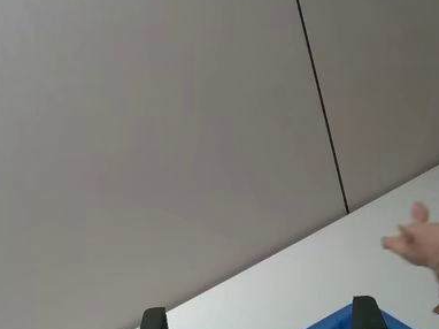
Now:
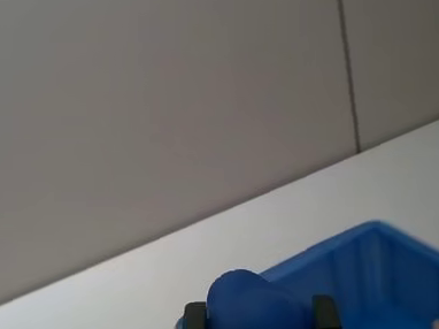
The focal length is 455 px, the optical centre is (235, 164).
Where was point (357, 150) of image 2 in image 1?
[346, 210]
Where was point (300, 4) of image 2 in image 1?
[277, 80]
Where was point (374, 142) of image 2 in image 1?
[361, 201]
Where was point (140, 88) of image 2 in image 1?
[129, 175]
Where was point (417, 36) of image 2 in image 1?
[393, 97]
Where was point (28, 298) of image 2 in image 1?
out of view
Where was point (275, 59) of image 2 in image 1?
[257, 134]
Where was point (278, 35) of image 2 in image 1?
[258, 111]
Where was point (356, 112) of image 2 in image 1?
[341, 174]
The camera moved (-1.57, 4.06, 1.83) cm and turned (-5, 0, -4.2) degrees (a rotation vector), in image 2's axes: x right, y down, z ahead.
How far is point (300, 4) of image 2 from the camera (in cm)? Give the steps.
Same point in image 1: (277, 80)
Lens distortion: small
Without the rotation = (277, 80) rotated by (5, 0, 4.2) degrees = (285, 42)
Shift in y = 42 - 4 = 38 px
Pixels from centre = 42 - 164 = -122 px
Depth = (focal length * move down - pixels from centre * move ahead) / shift = (455 * 4.06 - (-122) * 1.83) / 38 = (1847.3 - (-223.26)) / 38 = 2070.56 / 38 = 54.5 cm
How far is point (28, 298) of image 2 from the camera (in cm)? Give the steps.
Same point in image 1: out of view, so can't triangulate
Estimated depth: about 45.4 cm
